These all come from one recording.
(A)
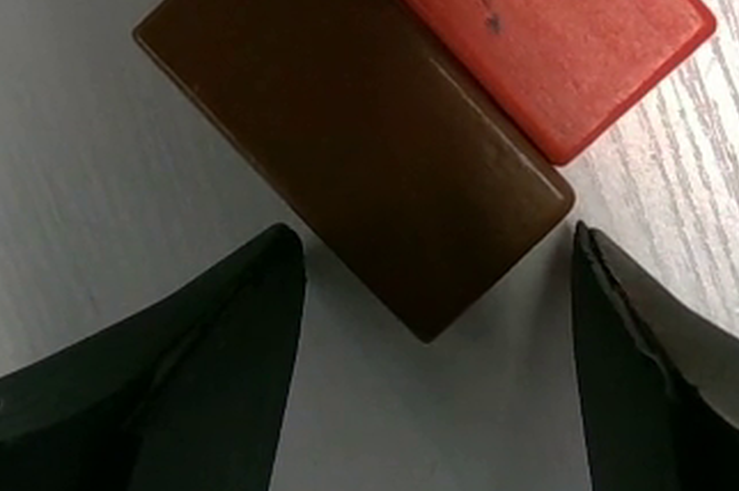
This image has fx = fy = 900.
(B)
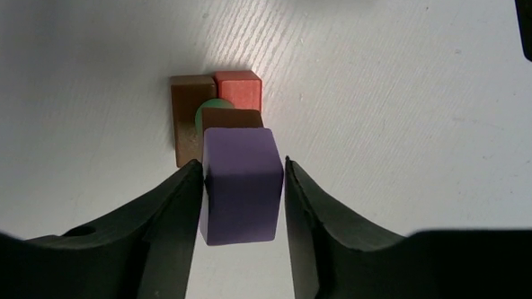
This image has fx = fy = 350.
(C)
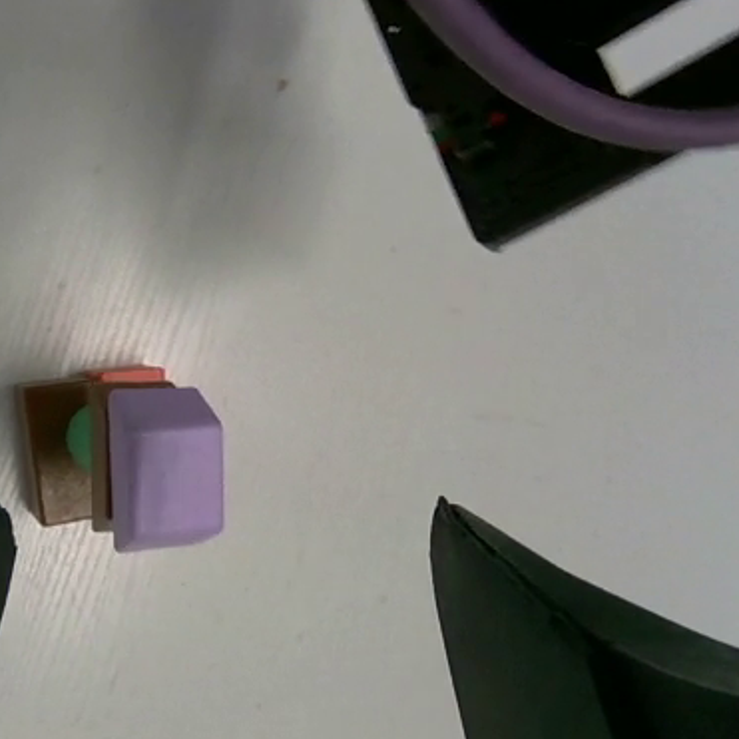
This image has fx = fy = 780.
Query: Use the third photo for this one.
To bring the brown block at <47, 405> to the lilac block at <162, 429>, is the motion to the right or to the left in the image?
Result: right
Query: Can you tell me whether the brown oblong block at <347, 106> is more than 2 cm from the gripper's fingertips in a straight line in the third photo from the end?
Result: yep
